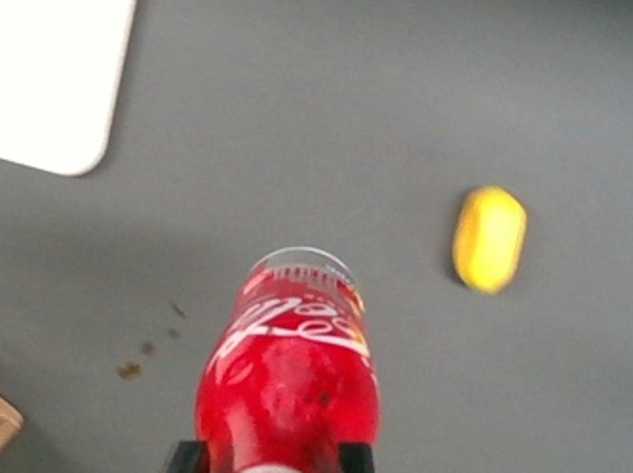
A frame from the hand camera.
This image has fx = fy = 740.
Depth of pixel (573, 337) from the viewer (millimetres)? Looks like 632 millimetres.
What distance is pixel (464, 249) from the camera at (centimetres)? Somewhere near 59.3 centimetres.
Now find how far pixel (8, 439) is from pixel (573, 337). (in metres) I'd say 0.498 metres.
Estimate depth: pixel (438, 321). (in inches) That's 24.9 inches.
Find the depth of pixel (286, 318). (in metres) Roughly 0.197 metres from the viewpoint.
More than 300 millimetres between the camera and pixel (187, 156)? yes
